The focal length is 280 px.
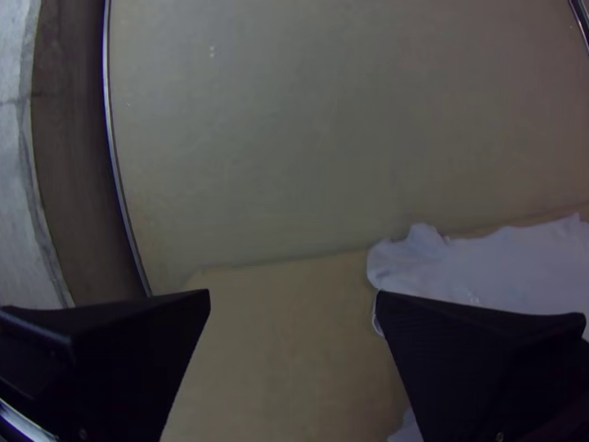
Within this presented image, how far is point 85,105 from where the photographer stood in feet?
1.61

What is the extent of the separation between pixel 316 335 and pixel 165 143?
1.608 ft

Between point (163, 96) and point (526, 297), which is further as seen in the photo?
point (163, 96)

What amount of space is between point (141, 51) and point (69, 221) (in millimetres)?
414

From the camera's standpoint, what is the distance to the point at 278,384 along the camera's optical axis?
0.24 meters

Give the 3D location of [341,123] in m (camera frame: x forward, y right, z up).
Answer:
(0.532, 0.093, 0.194)

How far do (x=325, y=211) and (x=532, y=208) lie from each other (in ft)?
1.82

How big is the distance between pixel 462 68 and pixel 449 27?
0.11 meters

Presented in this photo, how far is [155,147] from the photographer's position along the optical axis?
1.815ft

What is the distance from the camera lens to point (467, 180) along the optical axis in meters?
0.54

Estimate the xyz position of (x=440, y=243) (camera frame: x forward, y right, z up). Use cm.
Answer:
(47.6, 27.1, -4.1)

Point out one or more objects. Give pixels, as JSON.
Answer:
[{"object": "shirt", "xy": [573, 270]}]

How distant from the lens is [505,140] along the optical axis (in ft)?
1.68

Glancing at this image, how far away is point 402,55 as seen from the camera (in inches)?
19.29

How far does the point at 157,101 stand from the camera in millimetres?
528

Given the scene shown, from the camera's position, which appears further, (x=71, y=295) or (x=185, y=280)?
(x=185, y=280)

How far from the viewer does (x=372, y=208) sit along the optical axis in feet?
1.86

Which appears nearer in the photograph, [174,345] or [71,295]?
[174,345]
